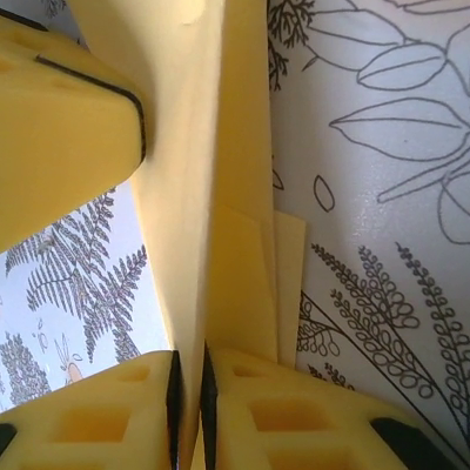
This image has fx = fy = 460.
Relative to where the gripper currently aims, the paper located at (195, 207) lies 0.0 centimetres right and 3.5 centimetres up.
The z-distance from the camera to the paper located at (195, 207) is 8.2 centimetres.
